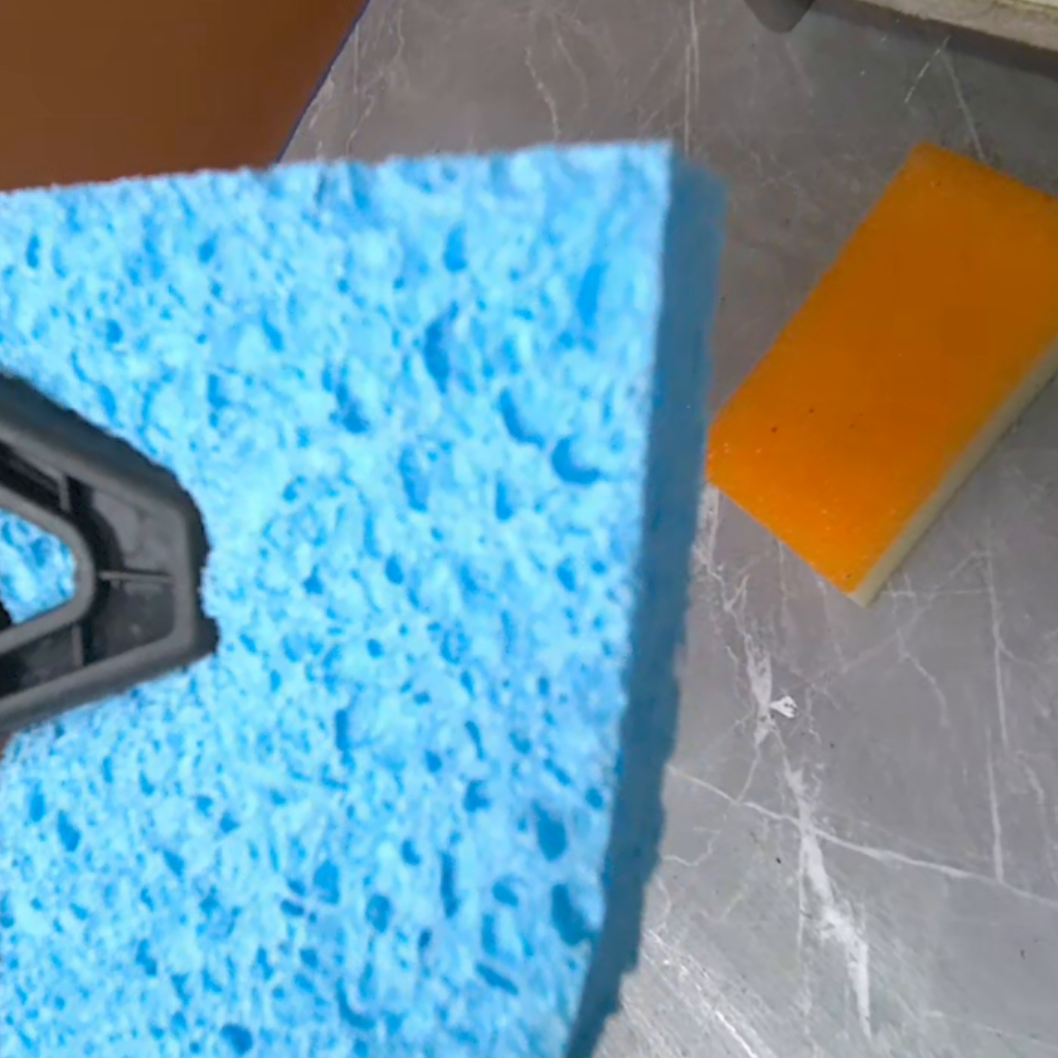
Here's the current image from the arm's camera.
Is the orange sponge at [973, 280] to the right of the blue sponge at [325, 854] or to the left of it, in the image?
Right
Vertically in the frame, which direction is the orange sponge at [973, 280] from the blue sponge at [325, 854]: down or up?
Up
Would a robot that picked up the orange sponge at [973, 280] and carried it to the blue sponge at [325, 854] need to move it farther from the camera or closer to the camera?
Closer
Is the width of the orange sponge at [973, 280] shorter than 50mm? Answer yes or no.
No
